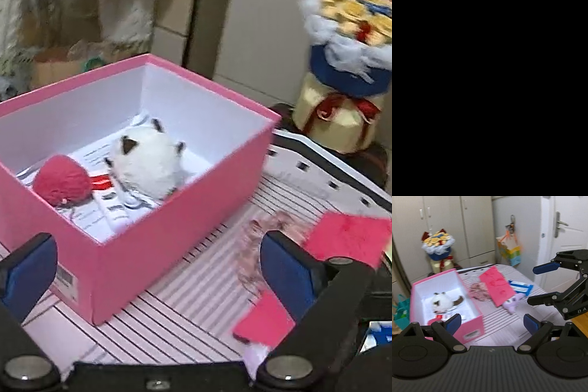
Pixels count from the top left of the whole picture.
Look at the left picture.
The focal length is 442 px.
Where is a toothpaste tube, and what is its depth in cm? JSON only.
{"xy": [104, 184], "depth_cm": 50.1}
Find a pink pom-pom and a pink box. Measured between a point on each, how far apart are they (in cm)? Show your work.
Pink pom-pom: pixel (62, 181), depth ≈ 45.9 cm
Pink box: pixel (181, 204), depth ≈ 36.5 cm
Difference across the image ≈ 12.1 cm
Depth difference = 45.9 − 36.5 = 9.4 cm
Distance = √(difference across the image² + depth difference²) = √(12.1² + 9.4²) = 15.3 cm
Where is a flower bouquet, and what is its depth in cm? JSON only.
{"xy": [361, 59], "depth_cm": 76.5}
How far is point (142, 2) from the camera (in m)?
1.400
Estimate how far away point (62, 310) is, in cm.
36.4
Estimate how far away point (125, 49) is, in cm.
146.4
